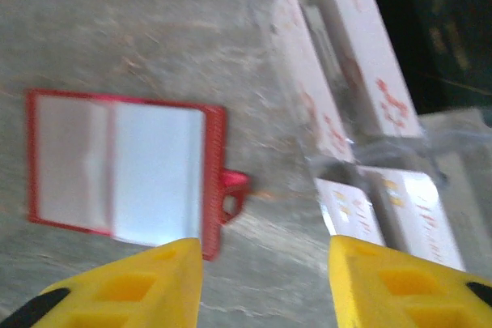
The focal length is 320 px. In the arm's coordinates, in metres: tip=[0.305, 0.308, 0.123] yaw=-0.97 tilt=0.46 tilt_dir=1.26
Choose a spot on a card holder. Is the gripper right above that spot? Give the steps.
Card holder: pixel (122, 170)
Where the gripper would land: (313, 173)
Error right in the image ~ -0.136 m
Error up in the image ~ -0.005 m
Image right, in the arm's axes = (cos(yaw), sin(yaw)) = (cos(-0.97), sin(-0.97)) = (0.565, -0.825)
Image up, in the arm's axes = (-sin(yaw), cos(yaw)) = (0.825, 0.565)
Move = error right * image right + error up * image up = -0.136 * (0.565, -0.825) + (-0.005) * (0.825, 0.565) = (-0.081, 0.109) m
Goal = tip + move = (0.305, 0.308) + (-0.081, 0.109) = (0.224, 0.417) m
Distance to move = sqrt((-0.081)**2 + 0.109**2) = 0.136 m
Lined up (within 0.02 m)? 0.136 >= 0.02, so no
